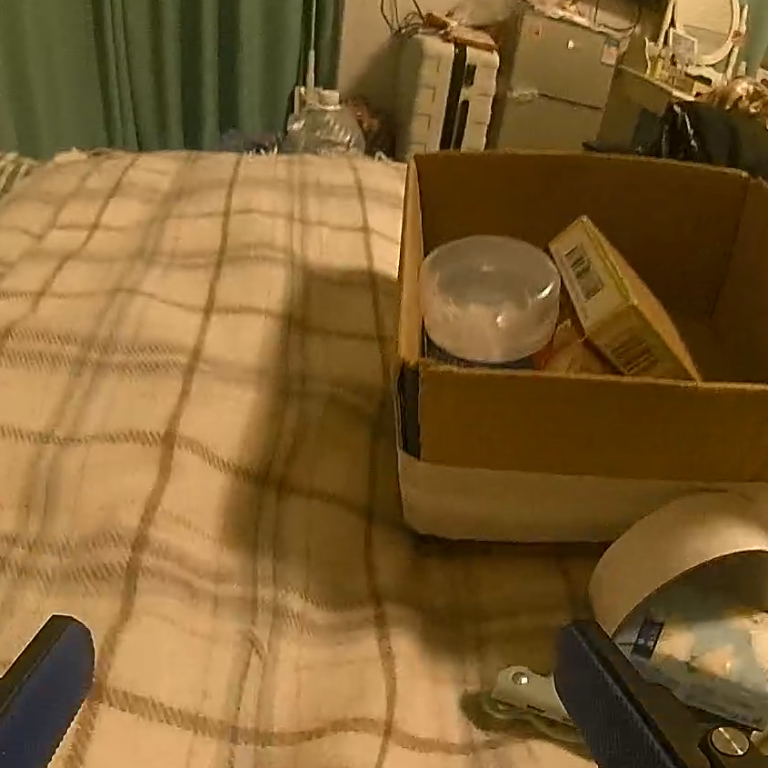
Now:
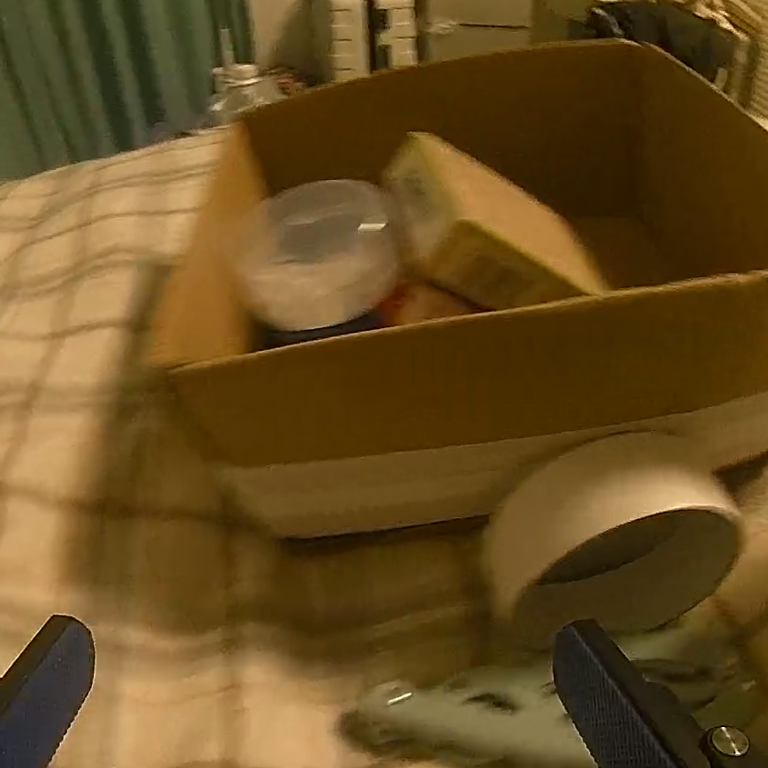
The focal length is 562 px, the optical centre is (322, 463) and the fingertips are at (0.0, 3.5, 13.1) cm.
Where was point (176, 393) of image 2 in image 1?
[403, 388]
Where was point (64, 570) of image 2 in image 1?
[226, 530]
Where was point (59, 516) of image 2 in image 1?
[224, 478]
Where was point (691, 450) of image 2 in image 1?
[759, 515]
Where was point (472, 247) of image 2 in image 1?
[630, 325]
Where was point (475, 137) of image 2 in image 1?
[606, 226]
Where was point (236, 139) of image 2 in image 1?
[414, 179]
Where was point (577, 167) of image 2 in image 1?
[680, 270]
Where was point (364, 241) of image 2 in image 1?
[534, 298]
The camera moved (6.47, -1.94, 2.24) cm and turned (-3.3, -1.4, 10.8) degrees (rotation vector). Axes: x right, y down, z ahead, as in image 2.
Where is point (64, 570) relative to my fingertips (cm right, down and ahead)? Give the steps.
Same point in image 1: (226, 530)
Lens distortion: too large to triangulate
Depth by eye ≈ 17.6 cm
Right of the camera ≈ -8.8 cm
Down from the camera ≈ 3.7 cm
From the fingertips = (right, down, depth) - fingertips = (-8.8, 3.7, 17.6) - (0.0, 3.5, 13.1) = (-8.8, 0.2, 4.5) cm
Is that point where the fingertips would close? no
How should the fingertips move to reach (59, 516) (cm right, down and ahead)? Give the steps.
Same point in image 1: (224, 478)
Lens distortion: too large to triangulate
Depth by eye ≈ 18.8 cm
Right of the camera ≈ -9.6 cm
Down from the camera ≈ 1.9 cm
From the fingertips = (right, down, depth) - fingertips = (-9.6, 1.9, 18.8) - (0.0, 3.5, 13.1) = (-9.6, -1.6, 5.7) cm
Is that point where the fingertips would close? no
